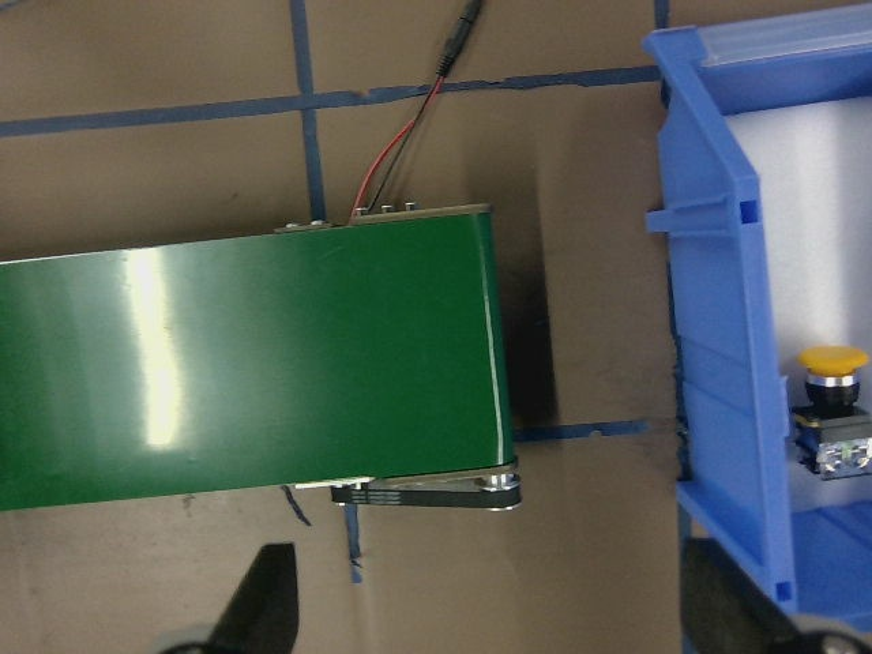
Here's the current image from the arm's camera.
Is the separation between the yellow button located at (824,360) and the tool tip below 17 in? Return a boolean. True
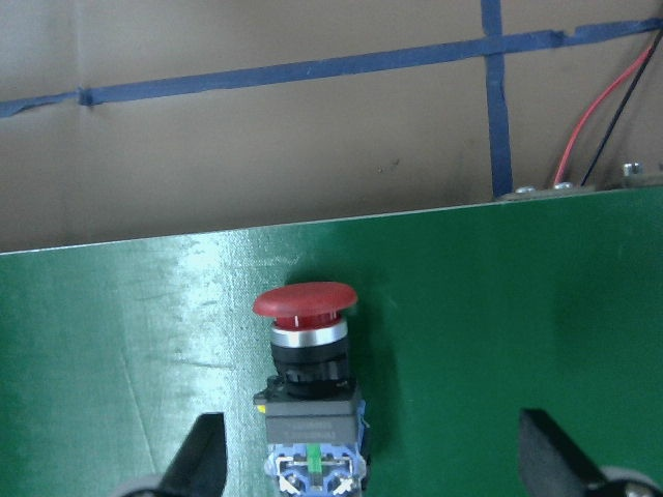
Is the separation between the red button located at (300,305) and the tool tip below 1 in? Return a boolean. False
